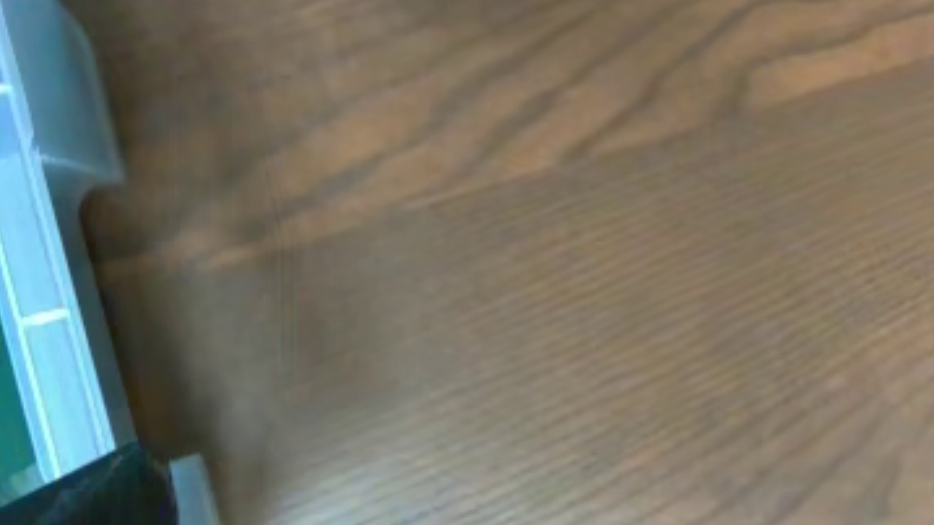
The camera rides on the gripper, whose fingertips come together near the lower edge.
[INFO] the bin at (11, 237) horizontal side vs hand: Left.
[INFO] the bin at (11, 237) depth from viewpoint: 6.9 inches.
